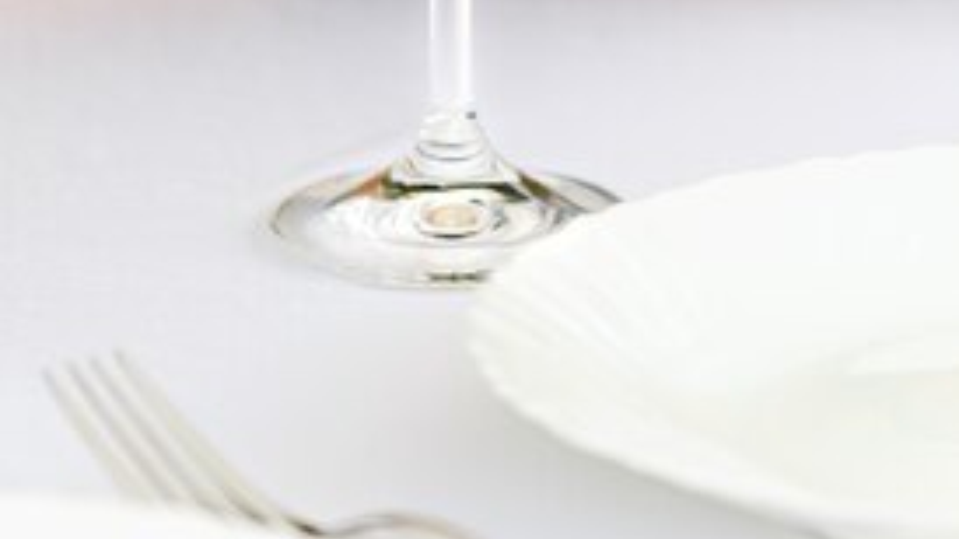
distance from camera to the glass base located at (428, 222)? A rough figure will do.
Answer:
About 105 cm from the camera.
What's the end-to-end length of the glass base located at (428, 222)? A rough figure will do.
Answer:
Estimated 6 cm.
